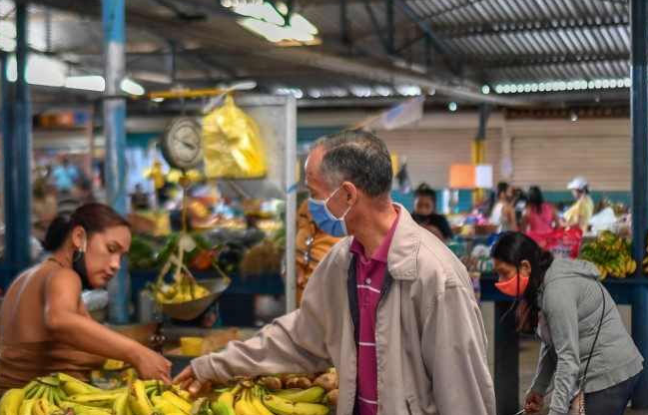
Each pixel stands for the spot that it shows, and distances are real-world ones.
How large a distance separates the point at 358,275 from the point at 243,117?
7.17ft

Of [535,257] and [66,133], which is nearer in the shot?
[535,257]

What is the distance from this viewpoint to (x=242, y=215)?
64.5 ft

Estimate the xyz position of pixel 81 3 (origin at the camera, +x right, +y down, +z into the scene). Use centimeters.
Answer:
(-203, -171, 835)

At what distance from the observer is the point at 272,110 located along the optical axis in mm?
5022

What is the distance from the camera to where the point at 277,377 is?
3686 mm

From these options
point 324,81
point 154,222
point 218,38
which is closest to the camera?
point 218,38

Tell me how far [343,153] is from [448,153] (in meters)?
21.1

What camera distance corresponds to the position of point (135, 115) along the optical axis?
25.0m

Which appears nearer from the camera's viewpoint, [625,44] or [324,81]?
[625,44]

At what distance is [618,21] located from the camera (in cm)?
1573

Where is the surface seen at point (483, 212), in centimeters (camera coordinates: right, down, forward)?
(305, 11, 1869)

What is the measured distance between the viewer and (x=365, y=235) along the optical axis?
2900 mm

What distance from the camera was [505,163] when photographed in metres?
21.5

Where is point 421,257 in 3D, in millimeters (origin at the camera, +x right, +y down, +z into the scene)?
(275, 142, 2752)

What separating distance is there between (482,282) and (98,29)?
11.5 metres

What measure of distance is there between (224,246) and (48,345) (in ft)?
16.0

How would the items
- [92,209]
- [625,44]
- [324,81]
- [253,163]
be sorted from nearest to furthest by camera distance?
[92,209]
[253,163]
[625,44]
[324,81]

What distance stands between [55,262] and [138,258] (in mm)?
5096

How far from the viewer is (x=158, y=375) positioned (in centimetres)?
360

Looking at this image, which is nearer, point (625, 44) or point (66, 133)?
point (625, 44)

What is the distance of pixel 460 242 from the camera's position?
22.4 ft

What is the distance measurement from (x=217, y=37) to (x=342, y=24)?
4493 millimetres
